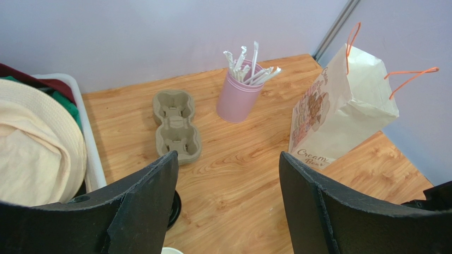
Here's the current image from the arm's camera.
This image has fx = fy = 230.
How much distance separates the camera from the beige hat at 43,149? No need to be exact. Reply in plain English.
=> The camera sees the beige hat at 43,149 at a depth of 0.35 m.
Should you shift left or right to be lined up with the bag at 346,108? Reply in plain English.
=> Horizontally, the bag at 346,108 is offset from the gripper to the right.
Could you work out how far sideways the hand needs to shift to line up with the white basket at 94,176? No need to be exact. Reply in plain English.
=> To be in line with the white basket at 94,176, the fingertips should slide 0.25 m left.
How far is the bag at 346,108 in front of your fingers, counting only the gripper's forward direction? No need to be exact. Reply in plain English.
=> Ignoring sideways offset, the bag at 346,108 is ahead of the fingertips along the gripper's pointing direction by 0.27 m.
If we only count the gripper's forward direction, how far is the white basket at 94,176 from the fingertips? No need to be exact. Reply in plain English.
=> The forward offset of the white basket at 94,176 from the gripper's fingertips along the gripper's pointing direction is 0.12 m.
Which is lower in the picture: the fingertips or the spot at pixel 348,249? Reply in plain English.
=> The spot at pixel 348,249 is lower in the picture.
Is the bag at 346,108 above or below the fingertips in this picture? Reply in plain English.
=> In the picture, the bag at 346,108 is above the fingertips.
